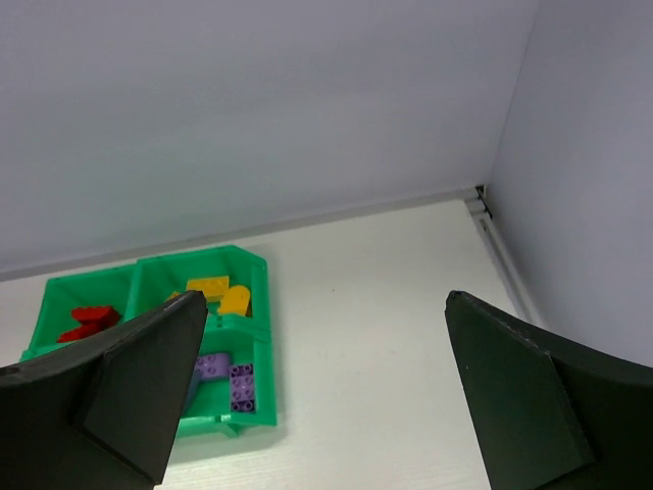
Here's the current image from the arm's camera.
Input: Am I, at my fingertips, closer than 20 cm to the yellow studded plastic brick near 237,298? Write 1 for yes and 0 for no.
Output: 0
